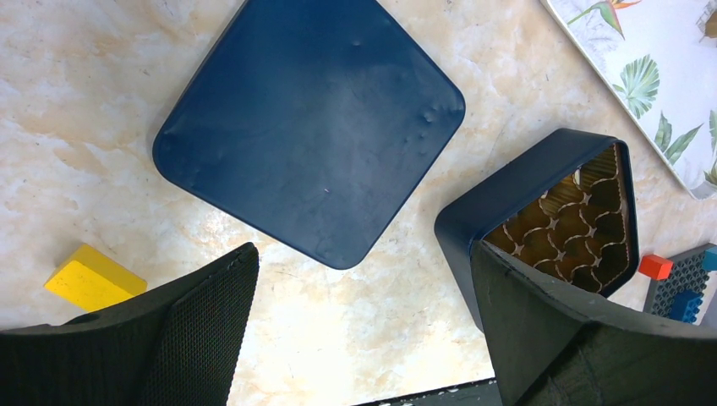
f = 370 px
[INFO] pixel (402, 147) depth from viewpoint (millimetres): 303
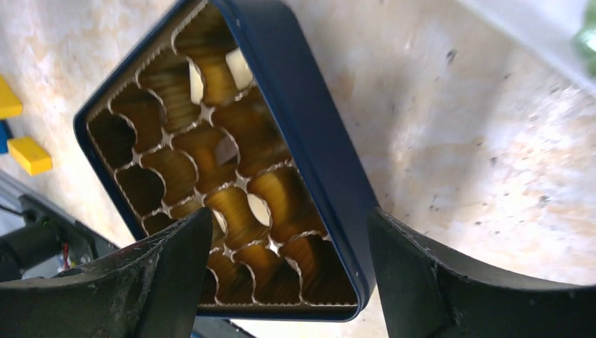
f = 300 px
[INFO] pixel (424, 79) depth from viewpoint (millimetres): 155
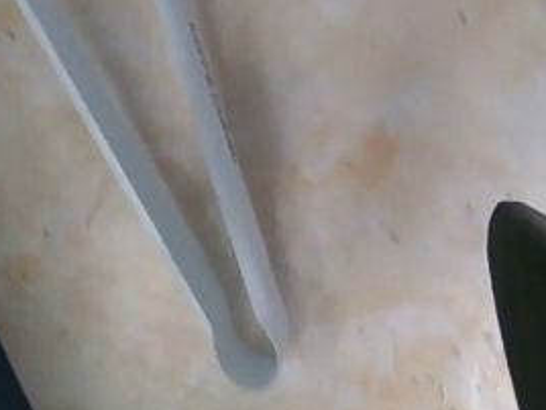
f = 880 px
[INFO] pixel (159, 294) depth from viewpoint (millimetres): 270
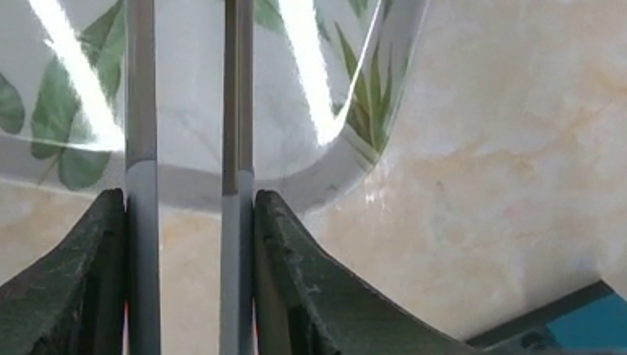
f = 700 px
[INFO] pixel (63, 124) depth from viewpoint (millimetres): 251
